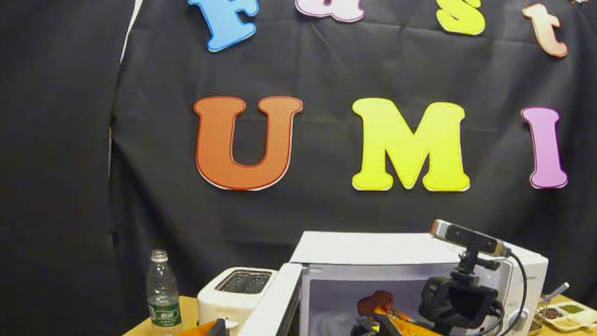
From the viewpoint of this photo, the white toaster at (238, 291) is 46.3 cm away.
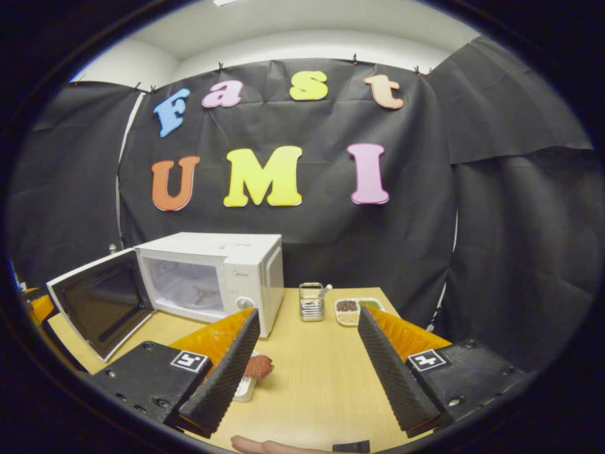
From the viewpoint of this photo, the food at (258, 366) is 26.1 cm away.
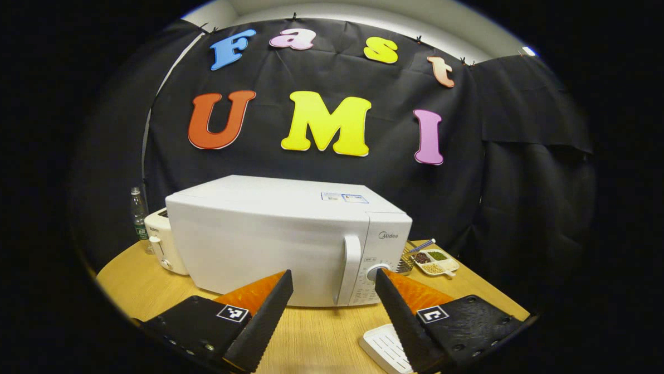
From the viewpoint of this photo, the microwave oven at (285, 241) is 21.7 cm away.
